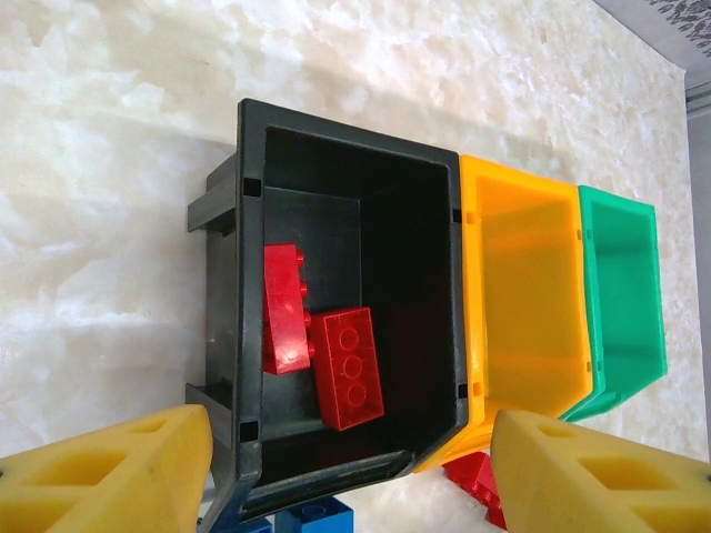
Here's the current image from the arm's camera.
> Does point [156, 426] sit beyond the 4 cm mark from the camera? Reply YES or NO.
YES
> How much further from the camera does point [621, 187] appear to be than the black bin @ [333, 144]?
31.2 cm
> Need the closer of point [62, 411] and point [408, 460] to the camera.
point [62, 411]
